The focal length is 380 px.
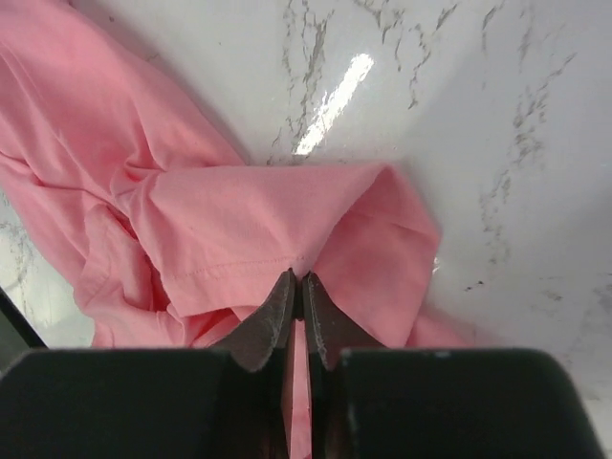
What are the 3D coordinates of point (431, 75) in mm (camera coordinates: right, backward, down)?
(52, -152, -64)

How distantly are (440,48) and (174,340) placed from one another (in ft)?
0.69

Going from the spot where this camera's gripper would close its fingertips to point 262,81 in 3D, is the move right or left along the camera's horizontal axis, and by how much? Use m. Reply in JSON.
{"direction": "left", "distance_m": 0.020}

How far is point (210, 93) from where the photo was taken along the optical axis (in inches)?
8.21

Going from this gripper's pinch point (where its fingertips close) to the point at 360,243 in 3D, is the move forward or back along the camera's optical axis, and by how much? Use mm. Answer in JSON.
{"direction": "forward", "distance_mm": 32}

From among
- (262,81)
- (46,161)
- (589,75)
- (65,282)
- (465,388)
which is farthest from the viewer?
(65,282)

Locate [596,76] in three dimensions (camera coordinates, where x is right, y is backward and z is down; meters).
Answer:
(0.101, -0.128, -0.053)

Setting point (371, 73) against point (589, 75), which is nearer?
point (589, 75)

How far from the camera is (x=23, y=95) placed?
26.4 centimetres

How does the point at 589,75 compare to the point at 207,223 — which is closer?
the point at 589,75

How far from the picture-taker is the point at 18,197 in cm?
30.8

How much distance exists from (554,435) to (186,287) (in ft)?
0.67

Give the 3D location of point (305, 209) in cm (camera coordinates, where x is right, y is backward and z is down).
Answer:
(0.1, -17.0, -0.9)

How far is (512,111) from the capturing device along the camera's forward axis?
0.14m

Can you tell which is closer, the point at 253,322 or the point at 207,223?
the point at 253,322

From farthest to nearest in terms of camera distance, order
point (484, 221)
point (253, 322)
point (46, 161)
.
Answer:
point (46, 161) > point (484, 221) > point (253, 322)

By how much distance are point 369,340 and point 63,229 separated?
0.30 metres

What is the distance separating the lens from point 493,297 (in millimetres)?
166

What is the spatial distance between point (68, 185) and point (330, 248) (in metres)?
0.22

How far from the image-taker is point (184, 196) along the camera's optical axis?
20.1 centimetres

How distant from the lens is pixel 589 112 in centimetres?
13.1

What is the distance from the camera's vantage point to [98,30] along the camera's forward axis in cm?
21.7

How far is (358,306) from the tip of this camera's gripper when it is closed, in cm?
4.6

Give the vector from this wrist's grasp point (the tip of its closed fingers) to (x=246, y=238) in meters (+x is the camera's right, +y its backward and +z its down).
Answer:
(-0.027, -0.039, -0.017)

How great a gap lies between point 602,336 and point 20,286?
0.51 meters

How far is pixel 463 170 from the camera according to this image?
157 millimetres

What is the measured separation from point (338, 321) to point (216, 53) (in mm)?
167
